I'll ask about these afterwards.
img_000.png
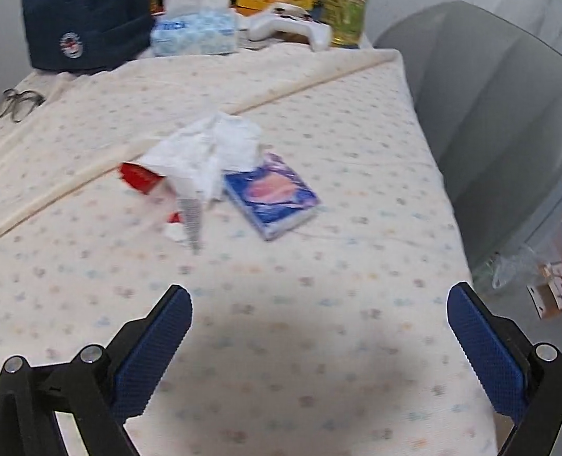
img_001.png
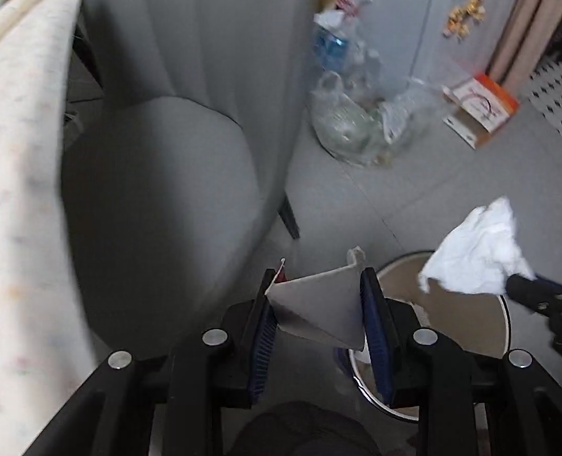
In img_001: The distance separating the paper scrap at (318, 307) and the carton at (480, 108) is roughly 111.1 centimeters.
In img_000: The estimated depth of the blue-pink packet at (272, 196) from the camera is 24.9 centimeters.
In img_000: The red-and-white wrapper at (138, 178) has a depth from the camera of 24.6 centimeters.
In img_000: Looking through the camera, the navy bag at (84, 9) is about 30.2 centimeters away.
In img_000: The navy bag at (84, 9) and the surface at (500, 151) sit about 71.5 centimeters from each other.
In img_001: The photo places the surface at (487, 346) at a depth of 39.9 centimeters.
